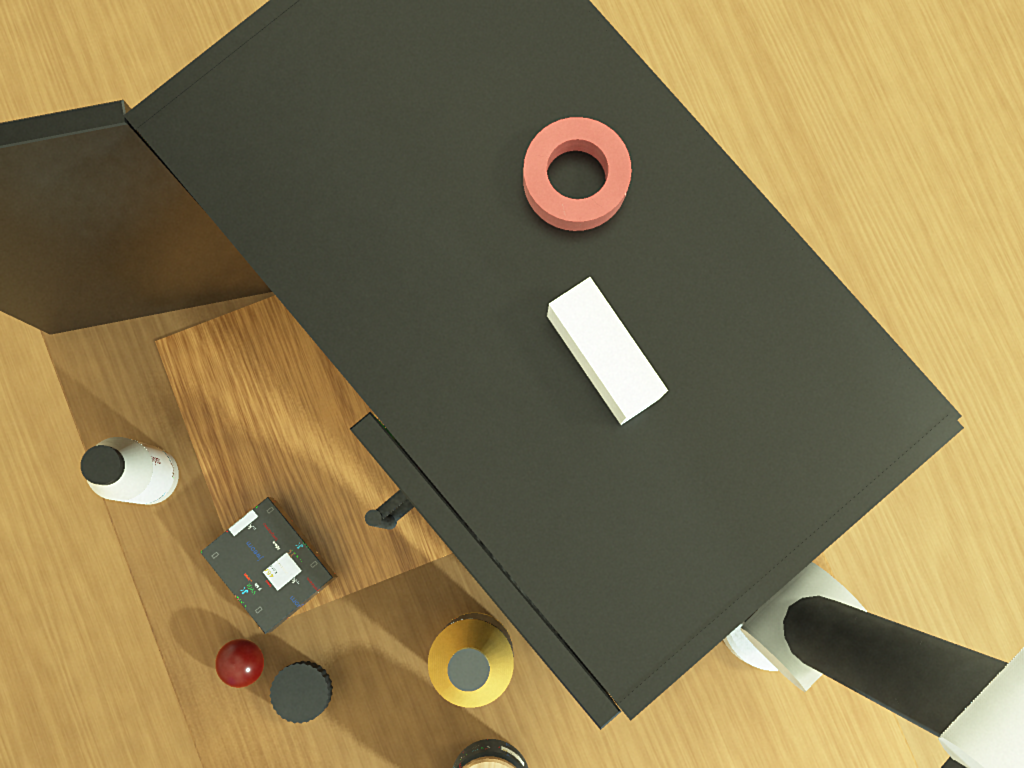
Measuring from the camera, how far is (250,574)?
1.061m

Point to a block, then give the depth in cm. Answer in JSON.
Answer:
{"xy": [605, 350], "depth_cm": 63.4}

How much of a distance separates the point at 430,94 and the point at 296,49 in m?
0.076

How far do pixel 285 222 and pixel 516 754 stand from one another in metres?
0.542

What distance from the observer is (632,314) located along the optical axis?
26.41 inches

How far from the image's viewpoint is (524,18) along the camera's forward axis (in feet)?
2.269

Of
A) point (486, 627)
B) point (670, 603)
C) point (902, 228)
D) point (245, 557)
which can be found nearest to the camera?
point (670, 603)

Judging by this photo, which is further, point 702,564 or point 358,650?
point 358,650

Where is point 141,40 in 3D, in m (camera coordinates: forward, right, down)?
(1.911, -0.551, -0.511)

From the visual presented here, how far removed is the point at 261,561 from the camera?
3.484 feet

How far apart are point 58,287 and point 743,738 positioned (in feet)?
2.169

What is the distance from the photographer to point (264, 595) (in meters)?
1.058

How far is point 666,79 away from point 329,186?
4.318 feet

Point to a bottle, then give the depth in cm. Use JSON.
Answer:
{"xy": [471, 660], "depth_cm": 91.1}

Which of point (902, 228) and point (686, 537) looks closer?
point (686, 537)

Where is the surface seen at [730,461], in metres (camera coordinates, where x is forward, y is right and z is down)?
(0.661, 0.112, 0.040)

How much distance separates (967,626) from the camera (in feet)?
5.918

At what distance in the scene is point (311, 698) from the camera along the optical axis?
1.054 metres

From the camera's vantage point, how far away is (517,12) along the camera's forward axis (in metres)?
0.692
